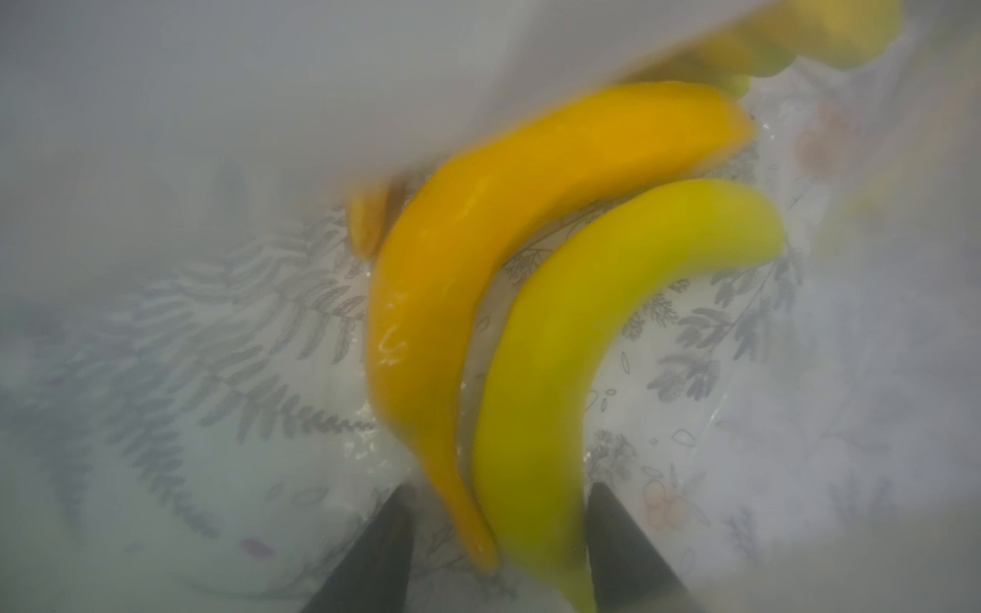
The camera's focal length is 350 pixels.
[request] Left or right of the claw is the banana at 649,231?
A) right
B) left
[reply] A) right
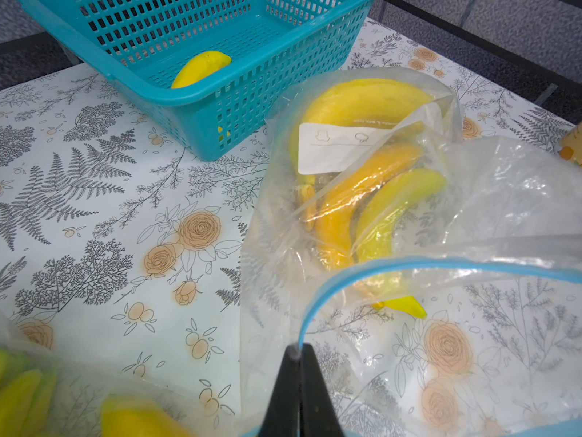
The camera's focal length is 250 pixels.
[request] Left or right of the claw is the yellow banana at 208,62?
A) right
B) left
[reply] B) left
